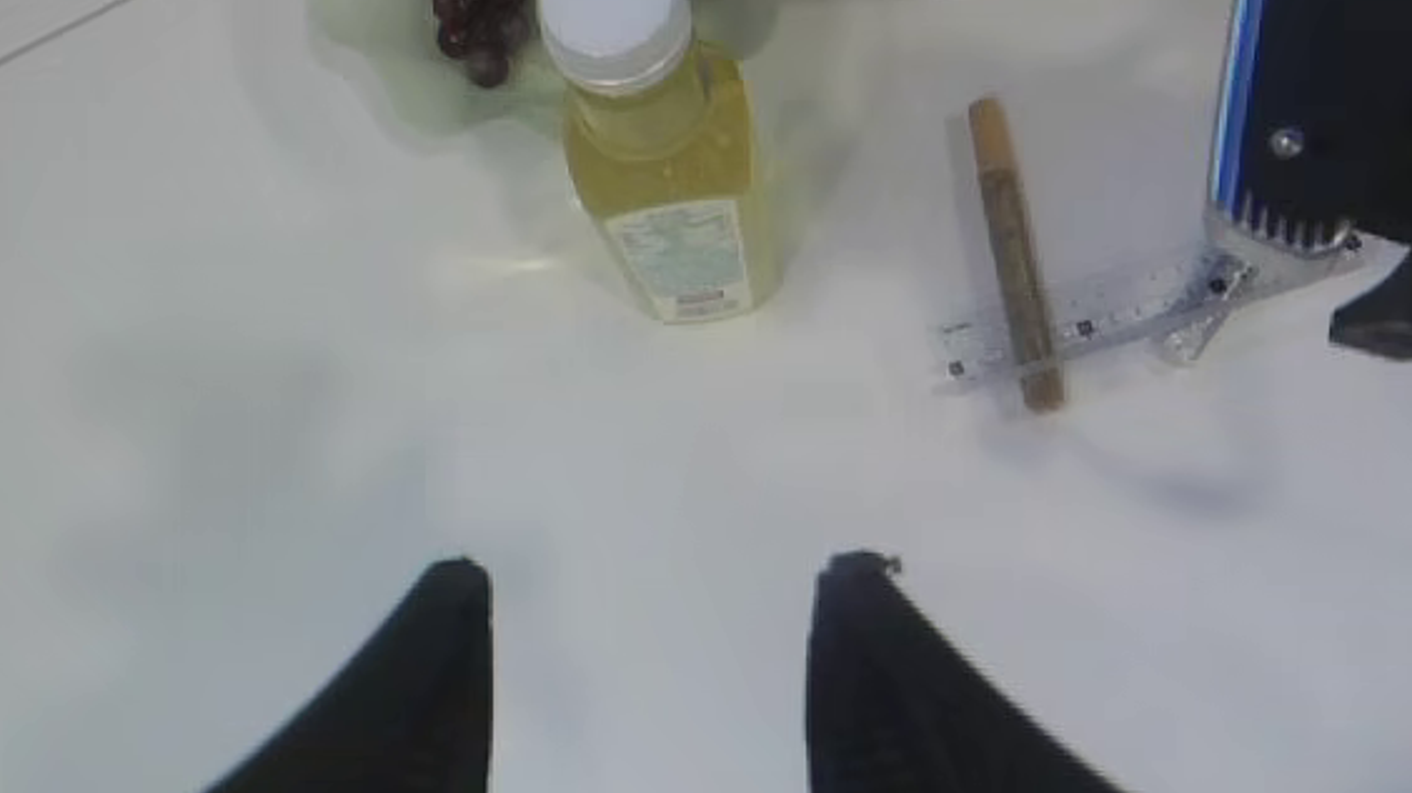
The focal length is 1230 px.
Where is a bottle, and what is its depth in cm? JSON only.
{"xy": [659, 146], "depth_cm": 36.7}
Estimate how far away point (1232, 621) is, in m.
0.437
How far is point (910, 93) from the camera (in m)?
0.518
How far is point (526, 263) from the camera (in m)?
0.529
